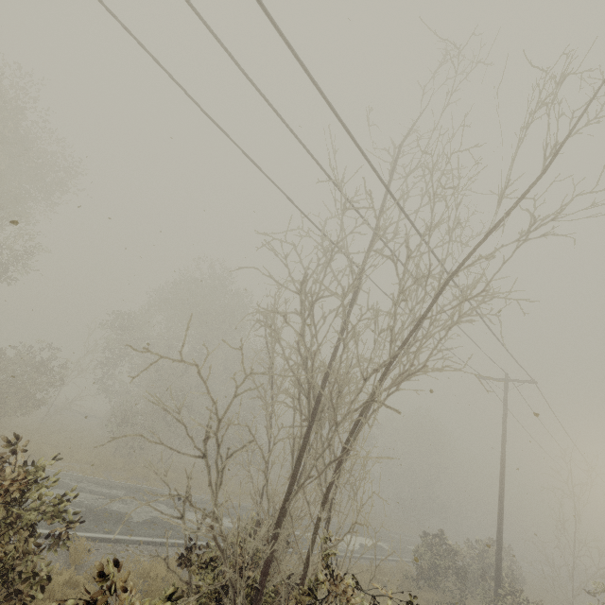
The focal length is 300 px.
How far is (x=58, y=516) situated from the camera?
5.39 meters

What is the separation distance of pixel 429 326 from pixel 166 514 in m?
7.33

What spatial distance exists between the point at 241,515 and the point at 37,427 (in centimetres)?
1636

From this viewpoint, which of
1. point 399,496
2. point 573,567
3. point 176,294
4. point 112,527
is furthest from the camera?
point 399,496

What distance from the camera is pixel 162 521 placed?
517 inches

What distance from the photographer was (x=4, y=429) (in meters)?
19.0

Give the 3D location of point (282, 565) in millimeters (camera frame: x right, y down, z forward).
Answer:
(-487, 6313, 7254)

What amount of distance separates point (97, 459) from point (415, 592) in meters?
19.5

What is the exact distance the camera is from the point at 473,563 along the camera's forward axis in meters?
18.9

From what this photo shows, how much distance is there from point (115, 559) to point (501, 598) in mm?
17038

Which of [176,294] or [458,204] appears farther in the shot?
[176,294]

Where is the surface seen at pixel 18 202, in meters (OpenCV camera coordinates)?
(-16.76, -5.88, 17.84)

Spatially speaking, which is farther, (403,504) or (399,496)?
(399,496)

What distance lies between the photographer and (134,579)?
8305 mm

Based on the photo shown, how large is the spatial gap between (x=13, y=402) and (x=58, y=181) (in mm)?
14976

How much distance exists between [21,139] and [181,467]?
25.5m

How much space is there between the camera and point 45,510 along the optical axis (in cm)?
556

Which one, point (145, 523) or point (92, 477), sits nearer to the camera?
point (145, 523)

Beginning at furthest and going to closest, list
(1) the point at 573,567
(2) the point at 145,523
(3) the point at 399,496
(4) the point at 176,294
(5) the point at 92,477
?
(3) the point at 399,496, (4) the point at 176,294, (1) the point at 573,567, (5) the point at 92,477, (2) the point at 145,523

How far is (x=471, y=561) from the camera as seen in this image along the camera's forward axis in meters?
18.9

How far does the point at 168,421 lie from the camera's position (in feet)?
94.9

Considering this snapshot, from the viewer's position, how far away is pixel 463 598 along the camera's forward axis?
649 inches
